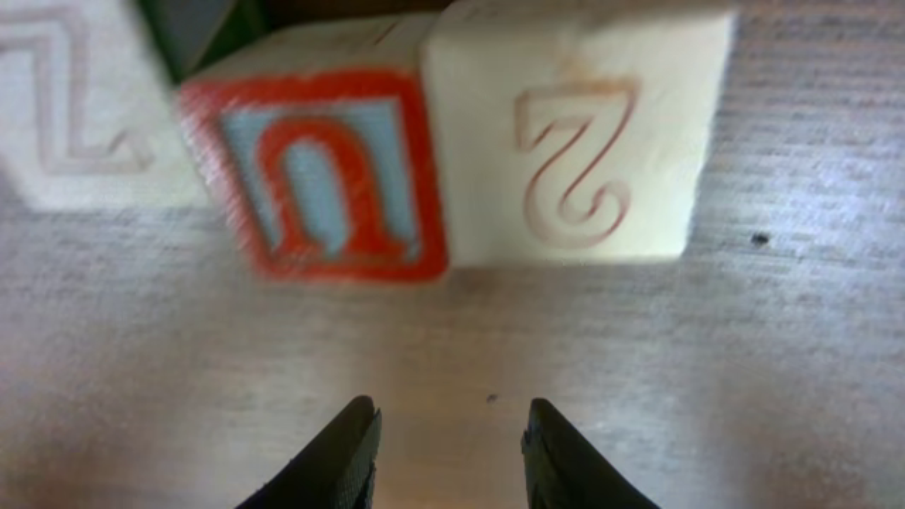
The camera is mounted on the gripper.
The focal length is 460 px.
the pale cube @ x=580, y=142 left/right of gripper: Right
